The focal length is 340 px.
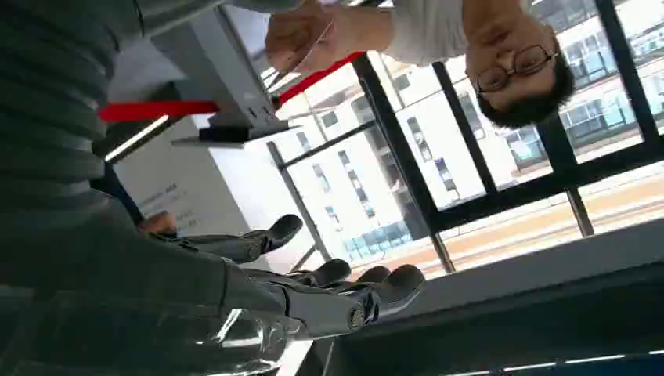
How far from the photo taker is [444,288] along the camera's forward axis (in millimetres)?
3357

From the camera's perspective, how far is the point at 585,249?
9.089 feet

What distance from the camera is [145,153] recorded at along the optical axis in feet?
11.45

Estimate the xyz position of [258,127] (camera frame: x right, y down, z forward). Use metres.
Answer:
(-0.274, -0.235, 1.262)

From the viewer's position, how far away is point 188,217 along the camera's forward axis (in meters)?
3.47

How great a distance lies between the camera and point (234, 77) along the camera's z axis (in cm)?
130.3

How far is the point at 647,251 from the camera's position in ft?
8.53

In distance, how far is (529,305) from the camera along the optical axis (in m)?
2.95

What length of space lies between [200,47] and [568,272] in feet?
10.58

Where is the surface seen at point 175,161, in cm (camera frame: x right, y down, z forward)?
(-157.7, -28.8, 338.2)

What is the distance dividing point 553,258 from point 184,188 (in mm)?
3492

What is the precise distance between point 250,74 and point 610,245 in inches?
118.92

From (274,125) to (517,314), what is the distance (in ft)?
9.40

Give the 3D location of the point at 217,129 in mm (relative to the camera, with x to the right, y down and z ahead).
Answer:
(-439, -232, 1289)

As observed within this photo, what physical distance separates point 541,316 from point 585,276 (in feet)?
1.64

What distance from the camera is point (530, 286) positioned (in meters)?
3.01

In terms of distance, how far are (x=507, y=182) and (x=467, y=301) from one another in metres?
1.24

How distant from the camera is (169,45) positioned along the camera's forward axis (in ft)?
4.19
